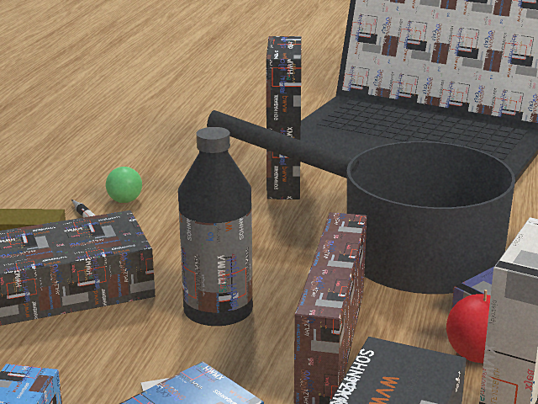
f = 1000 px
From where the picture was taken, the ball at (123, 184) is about 1150mm away.
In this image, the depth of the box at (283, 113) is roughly 1135mm.
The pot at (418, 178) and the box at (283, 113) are 169mm apart.
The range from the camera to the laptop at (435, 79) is 1408mm.
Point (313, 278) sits 839mm from the camera.
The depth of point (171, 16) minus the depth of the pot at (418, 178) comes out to 822mm.
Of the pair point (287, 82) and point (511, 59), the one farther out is point (511, 59).
